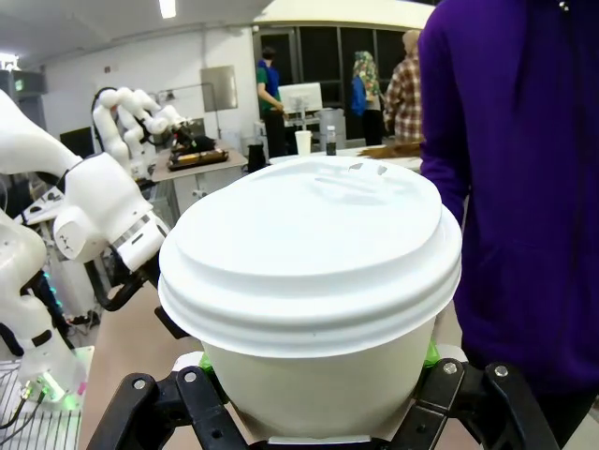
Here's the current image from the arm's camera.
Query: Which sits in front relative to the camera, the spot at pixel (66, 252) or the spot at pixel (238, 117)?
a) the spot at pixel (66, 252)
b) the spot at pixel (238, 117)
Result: a) the spot at pixel (66, 252)
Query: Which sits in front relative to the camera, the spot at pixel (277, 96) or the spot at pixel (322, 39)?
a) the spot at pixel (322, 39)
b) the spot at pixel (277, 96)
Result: b) the spot at pixel (277, 96)
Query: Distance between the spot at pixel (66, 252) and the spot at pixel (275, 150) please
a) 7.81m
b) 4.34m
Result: b) 4.34m
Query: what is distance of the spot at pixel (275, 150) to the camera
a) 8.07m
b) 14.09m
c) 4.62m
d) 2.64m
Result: c) 4.62m
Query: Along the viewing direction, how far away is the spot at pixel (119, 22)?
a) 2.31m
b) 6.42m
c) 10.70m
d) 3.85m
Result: d) 3.85m
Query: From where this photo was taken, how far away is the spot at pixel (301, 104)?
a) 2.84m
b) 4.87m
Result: b) 4.87m
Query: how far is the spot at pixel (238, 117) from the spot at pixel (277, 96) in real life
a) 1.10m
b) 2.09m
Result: b) 2.09m
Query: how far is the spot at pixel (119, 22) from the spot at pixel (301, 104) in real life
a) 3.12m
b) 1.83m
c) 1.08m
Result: a) 3.12m
